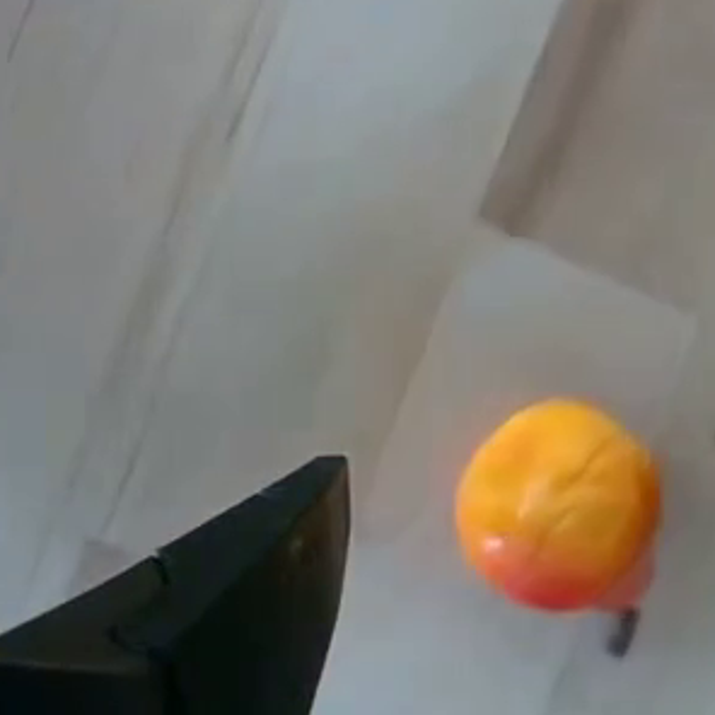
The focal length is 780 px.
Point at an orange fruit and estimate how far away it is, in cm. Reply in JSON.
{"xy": [559, 481], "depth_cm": 11.4}
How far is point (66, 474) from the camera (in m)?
0.122
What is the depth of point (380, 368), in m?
0.129
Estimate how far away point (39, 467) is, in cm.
12.1
